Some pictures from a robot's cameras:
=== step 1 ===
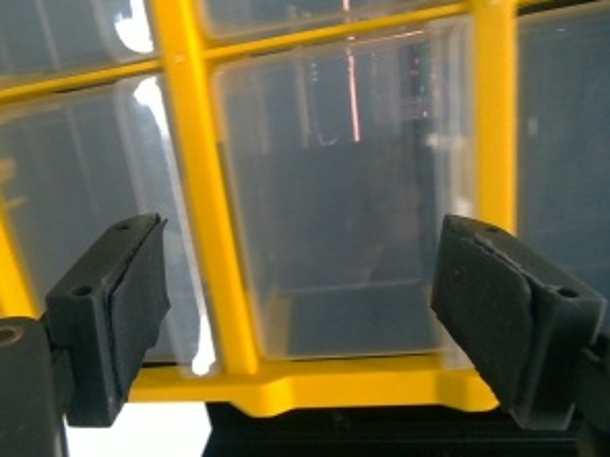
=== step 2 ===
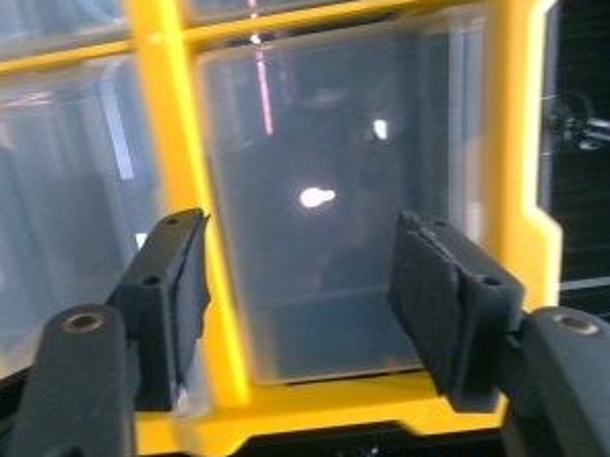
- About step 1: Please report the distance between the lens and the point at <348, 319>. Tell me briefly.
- The point at <348, 319> sits about 6.8 inches away.
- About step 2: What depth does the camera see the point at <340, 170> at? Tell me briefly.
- The depth is 5.5 inches.
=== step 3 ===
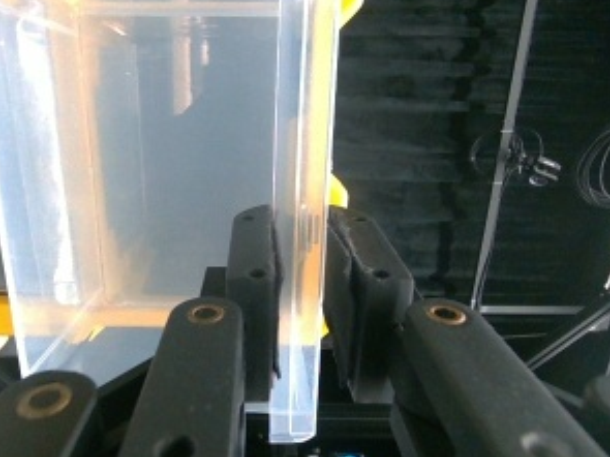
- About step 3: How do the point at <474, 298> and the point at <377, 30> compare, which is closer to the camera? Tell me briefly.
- I'd say the point at <377, 30>.
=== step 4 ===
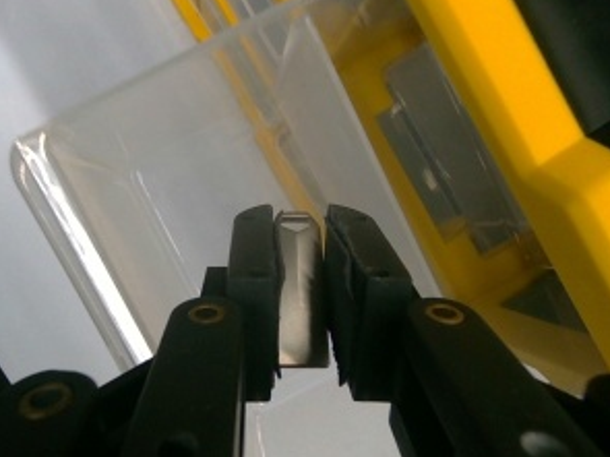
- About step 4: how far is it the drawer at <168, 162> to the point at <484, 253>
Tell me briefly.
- Close to 10.9 inches.
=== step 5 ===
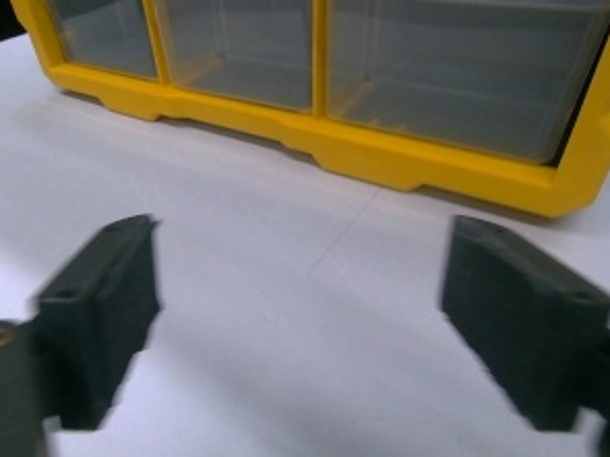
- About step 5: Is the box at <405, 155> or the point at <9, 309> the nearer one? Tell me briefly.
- The point at <9, 309>, I think.
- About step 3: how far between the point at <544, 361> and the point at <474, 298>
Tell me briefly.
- Just about 36.6 inches.
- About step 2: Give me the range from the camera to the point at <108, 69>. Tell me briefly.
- Maybe 4.8 inches.
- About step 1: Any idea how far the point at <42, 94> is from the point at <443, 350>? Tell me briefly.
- Around 6.7 inches.
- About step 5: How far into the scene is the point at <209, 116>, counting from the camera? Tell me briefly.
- 11.3 inches.
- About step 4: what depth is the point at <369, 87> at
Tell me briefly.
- 7.5 inches, roughly.
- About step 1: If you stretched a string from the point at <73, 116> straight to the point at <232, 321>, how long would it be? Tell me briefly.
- About 3.7 inches.
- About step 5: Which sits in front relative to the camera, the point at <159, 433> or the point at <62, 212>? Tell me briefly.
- Looks like the point at <159, 433>.
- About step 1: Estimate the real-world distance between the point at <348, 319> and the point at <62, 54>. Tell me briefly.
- It's about 5.5 inches.
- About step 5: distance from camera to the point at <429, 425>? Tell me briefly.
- Somewhere near 5.6 inches.
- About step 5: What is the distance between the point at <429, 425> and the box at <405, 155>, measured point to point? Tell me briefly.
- Estimated: 5.0 inches.
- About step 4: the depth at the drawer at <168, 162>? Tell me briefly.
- I'd estimate 15.0 inches.
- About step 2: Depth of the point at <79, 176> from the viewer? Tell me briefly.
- About 5.2 inches from the camera.
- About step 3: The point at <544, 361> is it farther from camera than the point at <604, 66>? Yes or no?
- No
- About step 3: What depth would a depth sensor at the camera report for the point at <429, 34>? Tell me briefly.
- Looks like 78.3 inches.
